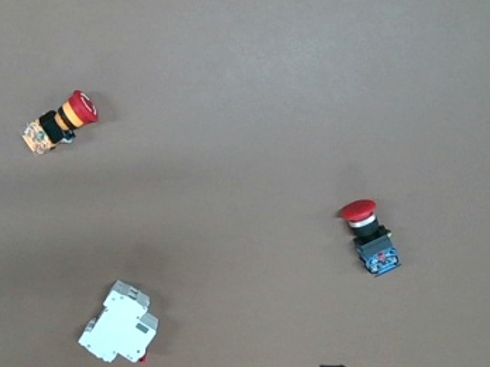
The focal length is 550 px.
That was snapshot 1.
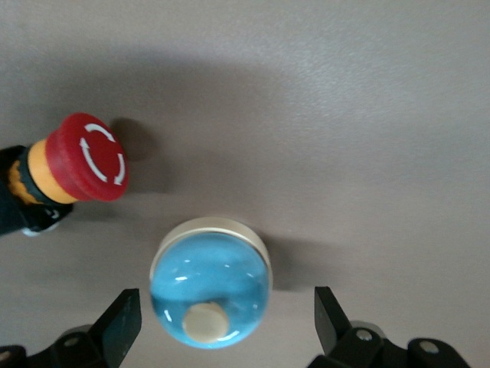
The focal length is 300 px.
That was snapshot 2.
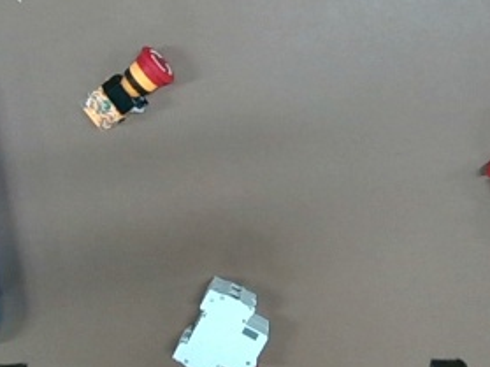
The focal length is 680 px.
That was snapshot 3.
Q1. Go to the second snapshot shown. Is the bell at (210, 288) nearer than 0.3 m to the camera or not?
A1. yes

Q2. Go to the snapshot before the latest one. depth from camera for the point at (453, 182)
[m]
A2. Roughly 0.153 m.

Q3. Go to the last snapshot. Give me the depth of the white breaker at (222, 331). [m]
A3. Its depth is about 0.608 m.

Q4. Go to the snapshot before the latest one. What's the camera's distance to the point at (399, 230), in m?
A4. It's 0.161 m away.

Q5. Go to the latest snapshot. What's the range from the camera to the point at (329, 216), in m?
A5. Depth: 0.615 m.

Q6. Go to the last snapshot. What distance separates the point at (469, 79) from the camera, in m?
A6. Estimated at 0.580 m.

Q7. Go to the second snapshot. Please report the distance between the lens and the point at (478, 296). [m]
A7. Around 0.176 m.

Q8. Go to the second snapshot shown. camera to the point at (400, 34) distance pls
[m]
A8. Around 0.130 m.

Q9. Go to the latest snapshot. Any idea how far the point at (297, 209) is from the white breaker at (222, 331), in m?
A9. My estimate is 0.125 m.

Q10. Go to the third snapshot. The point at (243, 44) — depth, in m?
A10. That's 0.590 m.

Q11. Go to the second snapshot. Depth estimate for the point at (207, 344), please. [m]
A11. The depth is 0.133 m.

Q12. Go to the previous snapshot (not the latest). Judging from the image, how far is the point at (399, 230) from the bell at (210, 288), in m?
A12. Around 0.106 m, point to point.

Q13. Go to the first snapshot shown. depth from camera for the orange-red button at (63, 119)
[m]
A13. Depth: 0.556 m.

